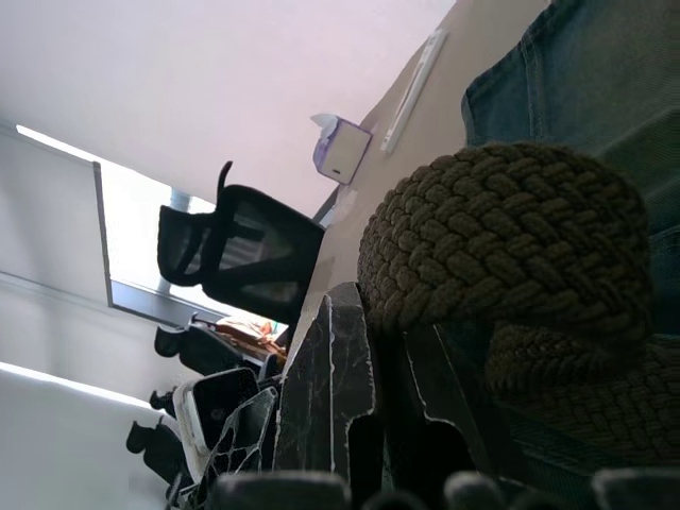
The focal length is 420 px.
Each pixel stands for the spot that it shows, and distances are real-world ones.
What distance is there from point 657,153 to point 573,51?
12.7 cm

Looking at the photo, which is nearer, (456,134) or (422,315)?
(422,315)

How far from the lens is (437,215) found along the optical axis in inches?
2.66

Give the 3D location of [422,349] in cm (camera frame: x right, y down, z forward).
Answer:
(1.3, 1.5, 6.7)

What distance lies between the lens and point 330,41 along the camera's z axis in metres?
0.844

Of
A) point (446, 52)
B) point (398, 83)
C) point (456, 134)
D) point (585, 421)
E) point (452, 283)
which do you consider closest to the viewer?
point (452, 283)

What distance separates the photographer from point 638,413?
0.344 ft

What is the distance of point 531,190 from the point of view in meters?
0.064

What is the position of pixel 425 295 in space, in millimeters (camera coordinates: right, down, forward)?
(13, 6, 63)

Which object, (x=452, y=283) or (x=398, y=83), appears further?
(x=398, y=83)

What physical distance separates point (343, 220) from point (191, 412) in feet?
1.656

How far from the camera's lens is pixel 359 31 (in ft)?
2.626

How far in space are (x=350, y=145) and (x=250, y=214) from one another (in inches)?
16.54

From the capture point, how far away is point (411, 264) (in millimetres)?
67

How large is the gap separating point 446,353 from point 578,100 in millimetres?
239

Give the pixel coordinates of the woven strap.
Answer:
(511, 239)

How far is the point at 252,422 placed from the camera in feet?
0.538

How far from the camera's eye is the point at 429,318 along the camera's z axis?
63mm
